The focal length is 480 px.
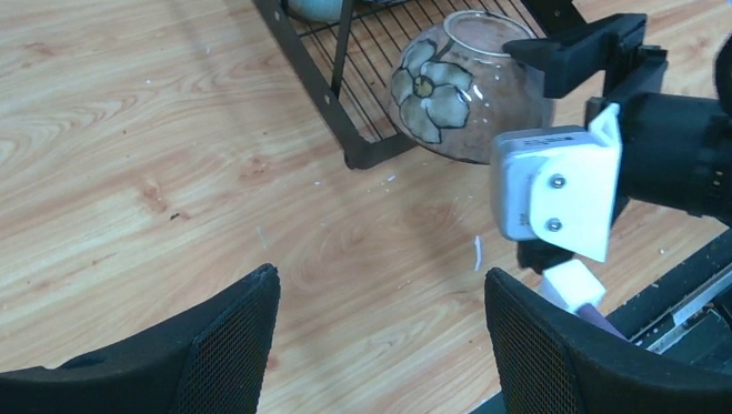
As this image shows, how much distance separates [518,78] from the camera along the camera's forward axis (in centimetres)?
30.8

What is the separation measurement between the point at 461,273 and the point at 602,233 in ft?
0.81

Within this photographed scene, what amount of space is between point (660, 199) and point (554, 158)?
9.1cm

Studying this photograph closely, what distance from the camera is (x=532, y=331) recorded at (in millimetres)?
98

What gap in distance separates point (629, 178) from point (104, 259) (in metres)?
0.38

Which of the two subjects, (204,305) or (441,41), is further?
(441,41)

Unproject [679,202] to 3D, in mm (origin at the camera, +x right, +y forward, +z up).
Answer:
(152, 225, 2)

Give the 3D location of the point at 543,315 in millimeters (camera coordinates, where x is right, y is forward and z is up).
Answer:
(38, 99, -23)

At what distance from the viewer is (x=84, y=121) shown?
427mm

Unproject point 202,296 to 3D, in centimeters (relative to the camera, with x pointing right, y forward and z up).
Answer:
(-13.1, 38.9, -7.2)

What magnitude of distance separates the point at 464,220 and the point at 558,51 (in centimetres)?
25.4

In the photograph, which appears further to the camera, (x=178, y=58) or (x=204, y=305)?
(x=178, y=58)

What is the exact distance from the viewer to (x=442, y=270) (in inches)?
16.95

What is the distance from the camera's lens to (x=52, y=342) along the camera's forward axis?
359mm

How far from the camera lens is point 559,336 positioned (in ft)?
0.28

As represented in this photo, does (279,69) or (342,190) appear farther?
(279,69)

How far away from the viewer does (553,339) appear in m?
0.09

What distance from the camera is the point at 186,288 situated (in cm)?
38.9

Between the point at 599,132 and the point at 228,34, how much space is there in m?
0.40

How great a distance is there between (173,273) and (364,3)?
342 mm

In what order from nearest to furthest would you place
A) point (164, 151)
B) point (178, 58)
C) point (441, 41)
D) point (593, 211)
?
1. point (593, 211)
2. point (441, 41)
3. point (164, 151)
4. point (178, 58)

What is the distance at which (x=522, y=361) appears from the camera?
0.346ft

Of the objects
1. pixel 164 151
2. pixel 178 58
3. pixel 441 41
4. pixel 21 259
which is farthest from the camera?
pixel 178 58
